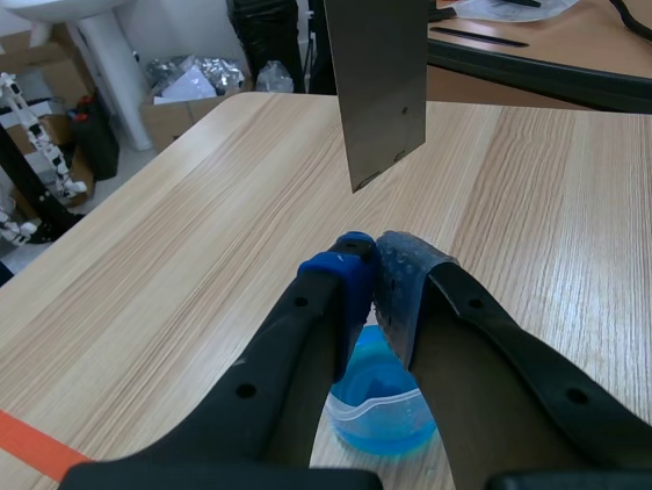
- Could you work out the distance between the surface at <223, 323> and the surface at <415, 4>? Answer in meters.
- My estimate is 0.280 meters.
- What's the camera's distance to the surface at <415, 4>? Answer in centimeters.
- It's 15.9 centimeters away.
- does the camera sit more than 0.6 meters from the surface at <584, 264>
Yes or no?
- No.
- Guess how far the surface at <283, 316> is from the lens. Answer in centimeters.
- Looks like 8.7 centimeters.
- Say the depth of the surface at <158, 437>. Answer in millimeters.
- It's roughly 301 millimeters from the lens.
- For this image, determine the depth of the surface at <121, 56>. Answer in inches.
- Close to 85.1 inches.
